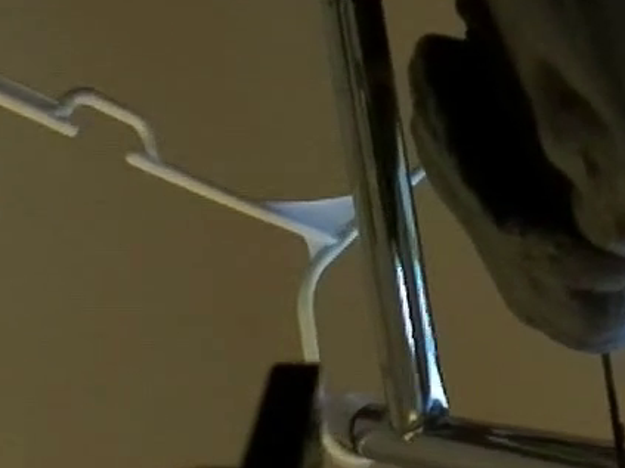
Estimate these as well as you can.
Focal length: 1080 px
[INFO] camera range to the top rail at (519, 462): 39 cm
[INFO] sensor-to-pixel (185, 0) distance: 122 cm
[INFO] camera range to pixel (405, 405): 44 cm
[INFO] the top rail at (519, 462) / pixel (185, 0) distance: 92 cm
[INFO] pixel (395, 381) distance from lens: 44 cm
